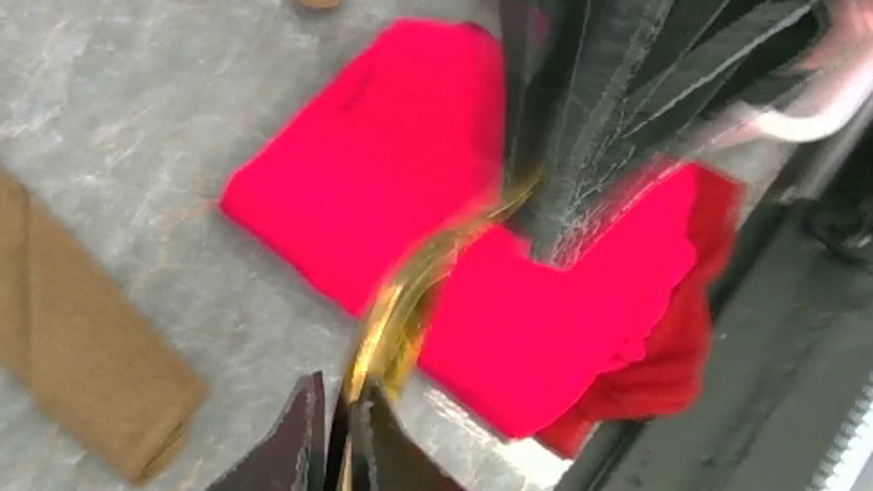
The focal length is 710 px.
* **the red cloth seen at 547,352 fingertip range:** 312 mm
